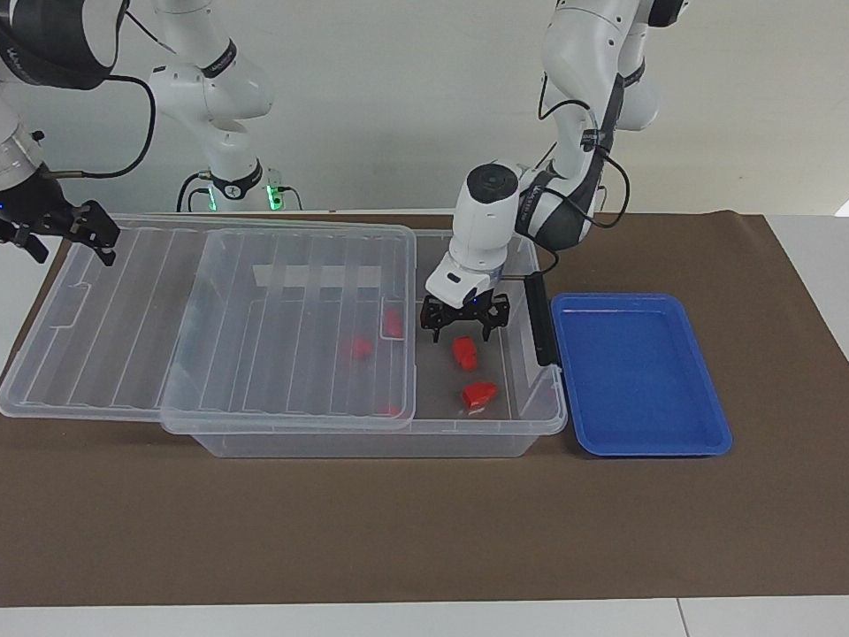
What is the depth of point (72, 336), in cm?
81.9
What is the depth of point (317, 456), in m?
0.909
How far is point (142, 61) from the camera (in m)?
1.559
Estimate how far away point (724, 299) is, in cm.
112.0
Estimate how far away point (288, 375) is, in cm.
78.7
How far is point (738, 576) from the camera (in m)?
0.811
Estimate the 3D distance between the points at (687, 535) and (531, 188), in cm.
58.8
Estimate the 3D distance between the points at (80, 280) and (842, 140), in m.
2.363
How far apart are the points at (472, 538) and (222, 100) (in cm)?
94.3
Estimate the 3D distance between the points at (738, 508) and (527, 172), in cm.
63.4
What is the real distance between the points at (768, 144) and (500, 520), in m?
1.796
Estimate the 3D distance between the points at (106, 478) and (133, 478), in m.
0.042
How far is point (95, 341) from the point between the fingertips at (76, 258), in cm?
14.6
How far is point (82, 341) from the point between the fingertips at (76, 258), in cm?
15.2
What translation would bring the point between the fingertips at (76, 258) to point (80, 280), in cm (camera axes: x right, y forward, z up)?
-8.6, 15.4, -1.8
